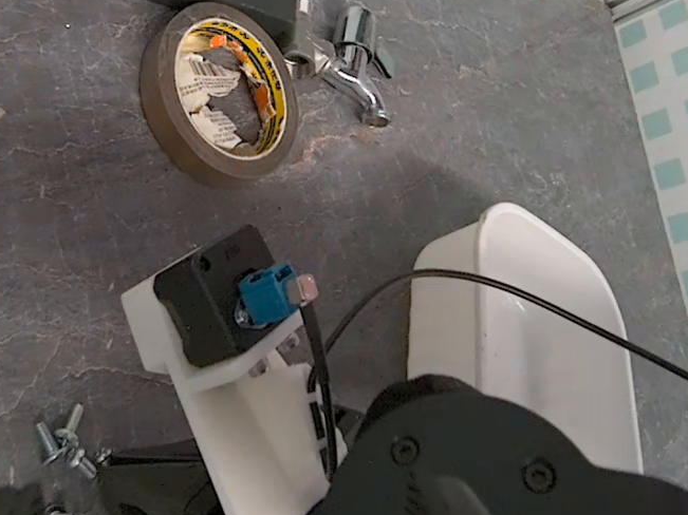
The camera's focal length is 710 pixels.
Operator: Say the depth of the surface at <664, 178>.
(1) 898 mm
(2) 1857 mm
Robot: (1) 898 mm
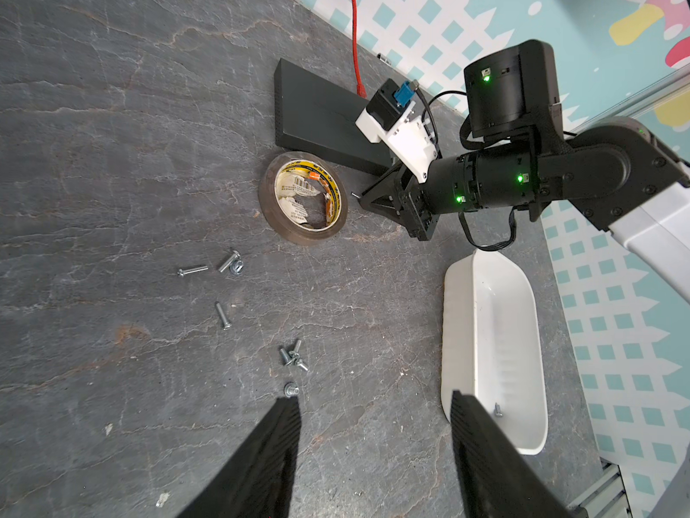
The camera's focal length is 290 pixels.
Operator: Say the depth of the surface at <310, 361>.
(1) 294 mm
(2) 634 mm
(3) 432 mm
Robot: (1) 294 mm
